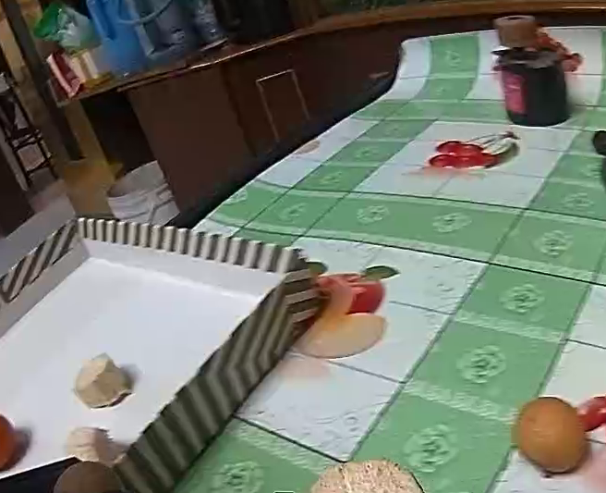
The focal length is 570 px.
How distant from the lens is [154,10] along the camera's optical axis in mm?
1475

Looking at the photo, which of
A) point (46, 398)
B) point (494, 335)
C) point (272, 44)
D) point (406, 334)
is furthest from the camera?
point (272, 44)

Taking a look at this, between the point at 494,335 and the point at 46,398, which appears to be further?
the point at 46,398

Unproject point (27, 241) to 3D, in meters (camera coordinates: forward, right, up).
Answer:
(3.184, -1.667, 0.097)

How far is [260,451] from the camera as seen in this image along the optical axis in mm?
236

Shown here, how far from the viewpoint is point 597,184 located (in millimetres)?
344

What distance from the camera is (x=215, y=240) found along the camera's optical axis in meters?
0.331

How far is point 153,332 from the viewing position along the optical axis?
0.331m

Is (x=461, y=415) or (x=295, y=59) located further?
(x=295, y=59)

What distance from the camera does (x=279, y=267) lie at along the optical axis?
0.308 meters

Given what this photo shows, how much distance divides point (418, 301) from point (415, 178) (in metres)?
0.149

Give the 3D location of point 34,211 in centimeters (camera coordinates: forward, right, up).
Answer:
(369.5, -187.2, 32.0)

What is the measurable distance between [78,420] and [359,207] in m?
0.233

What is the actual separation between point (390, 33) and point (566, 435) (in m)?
1.296

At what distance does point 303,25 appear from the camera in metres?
1.444

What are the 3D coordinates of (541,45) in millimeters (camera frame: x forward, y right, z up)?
(467, 208, 192)

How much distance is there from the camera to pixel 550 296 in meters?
0.264

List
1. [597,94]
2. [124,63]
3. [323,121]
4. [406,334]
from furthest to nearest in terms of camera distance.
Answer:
[124,63], [323,121], [597,94], [406,334]

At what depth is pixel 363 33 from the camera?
135.7cm

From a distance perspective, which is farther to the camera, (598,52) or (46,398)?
(598,52)

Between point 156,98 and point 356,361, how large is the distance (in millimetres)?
1537

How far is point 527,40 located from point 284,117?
116.7cm

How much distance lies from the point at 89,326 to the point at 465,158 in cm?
29.8
